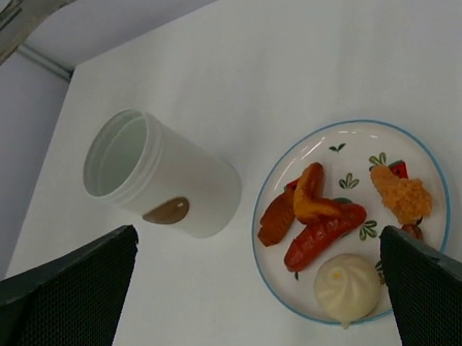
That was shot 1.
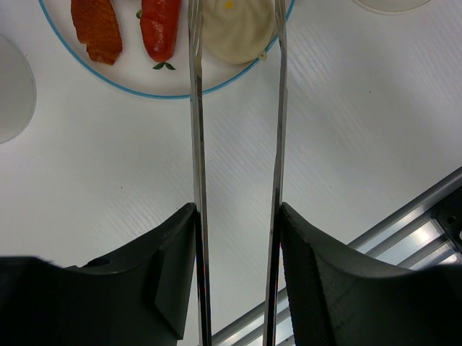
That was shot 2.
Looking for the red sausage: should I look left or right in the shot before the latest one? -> Right.
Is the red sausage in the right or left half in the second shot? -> Left.
